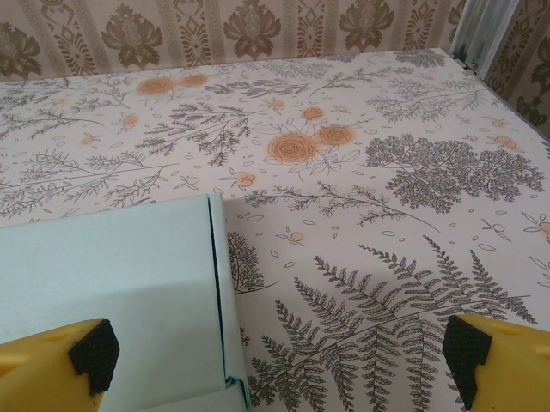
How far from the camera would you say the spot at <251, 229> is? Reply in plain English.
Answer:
The depth is 22.1 cm.
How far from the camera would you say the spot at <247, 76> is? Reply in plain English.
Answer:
The depth is 36.9 cm.
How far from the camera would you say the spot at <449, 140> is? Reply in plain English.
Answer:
The depth is 28.3 cm.
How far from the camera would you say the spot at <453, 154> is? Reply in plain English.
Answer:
The depth is 27.0 cm.
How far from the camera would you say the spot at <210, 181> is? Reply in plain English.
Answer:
The depth is 25.4 cm.
